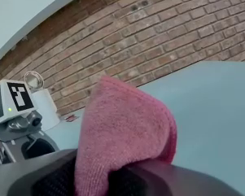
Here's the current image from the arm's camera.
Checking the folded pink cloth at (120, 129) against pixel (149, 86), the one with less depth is the folded pink cloth at (120, 129).
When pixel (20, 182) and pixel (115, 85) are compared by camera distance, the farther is pixel (115, 85).
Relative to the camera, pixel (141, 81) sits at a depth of 72.8 cm.
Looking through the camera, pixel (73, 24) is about 66.1 cm away.
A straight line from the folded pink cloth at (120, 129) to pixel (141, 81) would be 65.9 cm long.
